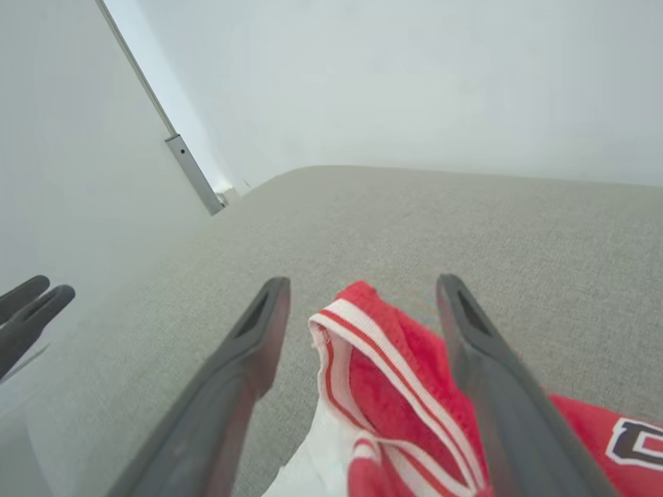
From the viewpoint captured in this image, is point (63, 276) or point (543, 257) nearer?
point (543, 257)

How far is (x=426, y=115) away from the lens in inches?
24.61

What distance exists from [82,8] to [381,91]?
2.749ft

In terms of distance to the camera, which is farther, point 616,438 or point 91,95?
point 91,95

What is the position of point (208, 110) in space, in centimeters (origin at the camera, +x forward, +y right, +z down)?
(111.2, -34.7, -38.9)

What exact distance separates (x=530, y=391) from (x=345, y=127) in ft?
2.497

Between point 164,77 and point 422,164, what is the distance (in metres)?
0.844

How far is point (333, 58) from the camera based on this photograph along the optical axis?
698mm

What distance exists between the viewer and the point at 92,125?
3.429 feet

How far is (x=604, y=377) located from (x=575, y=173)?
422 millimetres

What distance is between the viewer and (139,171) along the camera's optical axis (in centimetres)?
112.7

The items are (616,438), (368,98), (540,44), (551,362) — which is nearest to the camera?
(616,438)

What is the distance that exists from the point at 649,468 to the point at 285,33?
2.721ft

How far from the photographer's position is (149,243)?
3.802 feet

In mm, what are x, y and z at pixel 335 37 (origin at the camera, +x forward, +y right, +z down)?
(672, 7, -369)

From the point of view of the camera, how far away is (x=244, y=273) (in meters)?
0.409

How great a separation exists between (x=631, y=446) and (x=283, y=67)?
2.762ft

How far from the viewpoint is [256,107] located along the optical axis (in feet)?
3.111

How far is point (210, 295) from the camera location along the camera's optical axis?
401 mm

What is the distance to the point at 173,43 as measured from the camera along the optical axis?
1.039 metres

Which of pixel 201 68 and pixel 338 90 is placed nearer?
pixel 338 90

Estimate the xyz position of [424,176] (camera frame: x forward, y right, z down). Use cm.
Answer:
(47.3, 11.9, -9.4)

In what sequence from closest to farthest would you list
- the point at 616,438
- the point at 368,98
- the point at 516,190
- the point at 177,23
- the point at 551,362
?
the point at 616,438 < the point at 551,362 < the point at 516,190 < the point at 368,98 < the point at 177,23
